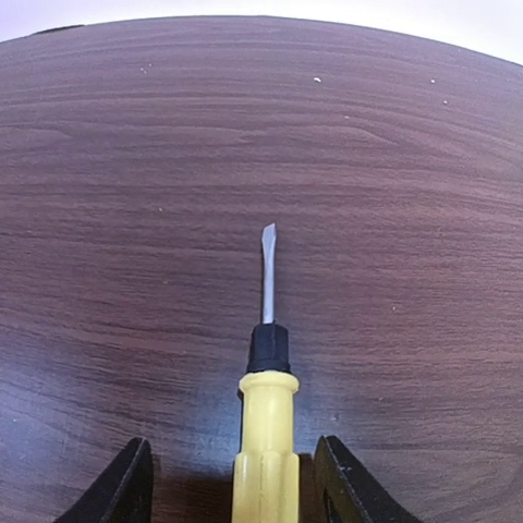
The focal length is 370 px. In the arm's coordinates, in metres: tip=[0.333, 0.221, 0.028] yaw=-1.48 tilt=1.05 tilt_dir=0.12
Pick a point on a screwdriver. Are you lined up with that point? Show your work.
Screwdriver: pixel (267, 463)
Going straight down, the gripper lands at: (233, 457)
Offset right in the picture ≈ 0.009 m
Offset up in the picture ≈ -0.003 m
Picture right, in the arm's axes = (cos(yaw), sin(yaw)) = (cos(-1.48), sin(-1.48)) = (0.091, -0.996)
Picture up, in the arm's axes = (-sin(yaw), cos(yaw)) = (0.996, 0.091)
Move = offset right × picture right + offset up × picture up = 0.009 × (0.091, -0.996) + (-0.003) × (0.996, 0.091) = (-0.002, -0.009) m
Goal = tip + move = (0.333, 0.221) + (-0.002, -0.009) = (0.331, 0.212) m
Distance to move = √((-0.002)² + (-0.009)²) = 0.009 m
Lined up (within 0.02 m)? 0.009 < 0.02, so yes
